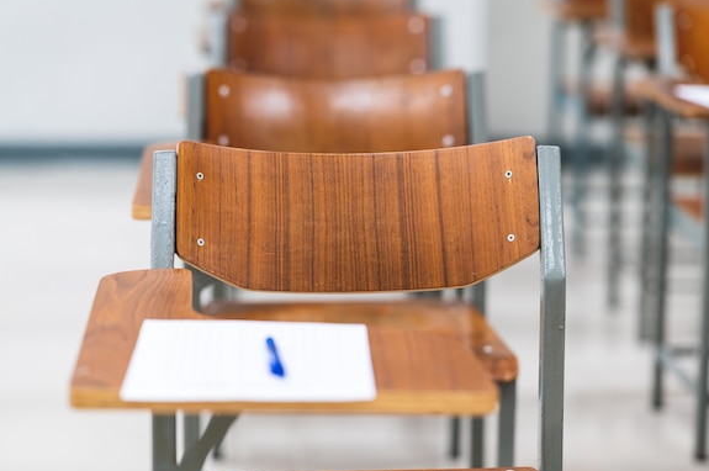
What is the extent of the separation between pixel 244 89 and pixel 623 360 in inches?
83.9

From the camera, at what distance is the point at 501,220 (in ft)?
8.07

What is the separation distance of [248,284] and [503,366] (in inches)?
30.8

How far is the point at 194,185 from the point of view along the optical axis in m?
2.41

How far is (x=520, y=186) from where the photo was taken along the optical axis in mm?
2425

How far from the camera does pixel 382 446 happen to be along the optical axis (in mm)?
4460

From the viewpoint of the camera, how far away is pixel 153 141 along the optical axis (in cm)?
963

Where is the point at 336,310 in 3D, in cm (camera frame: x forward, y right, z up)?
(370, -3, -14)

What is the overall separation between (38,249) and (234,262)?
4.76 meters

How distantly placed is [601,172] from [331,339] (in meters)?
7.71

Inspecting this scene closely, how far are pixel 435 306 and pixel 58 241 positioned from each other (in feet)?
12.4

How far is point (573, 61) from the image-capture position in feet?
32.4

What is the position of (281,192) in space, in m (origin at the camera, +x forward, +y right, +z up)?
(2.45, -0.09, 0.05)

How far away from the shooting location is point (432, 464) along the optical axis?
14.2 ft

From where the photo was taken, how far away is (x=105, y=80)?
9458 millimetres

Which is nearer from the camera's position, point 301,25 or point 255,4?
point 301,25

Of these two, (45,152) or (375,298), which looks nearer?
(375,298)

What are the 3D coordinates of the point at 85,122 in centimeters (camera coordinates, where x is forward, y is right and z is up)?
(951, -129, 54)

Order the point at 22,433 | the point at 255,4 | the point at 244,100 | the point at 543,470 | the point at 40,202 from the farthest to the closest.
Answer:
the point at 40,202, the point at 255,4, the point at 22,433, the point at 244,100, the point at 543,470

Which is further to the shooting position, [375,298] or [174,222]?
[375,298]

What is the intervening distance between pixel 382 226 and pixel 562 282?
287 mm

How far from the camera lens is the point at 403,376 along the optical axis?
5.84 feet

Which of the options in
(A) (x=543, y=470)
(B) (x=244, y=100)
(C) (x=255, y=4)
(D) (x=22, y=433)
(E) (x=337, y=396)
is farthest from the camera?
(C) (x=255, y=4)
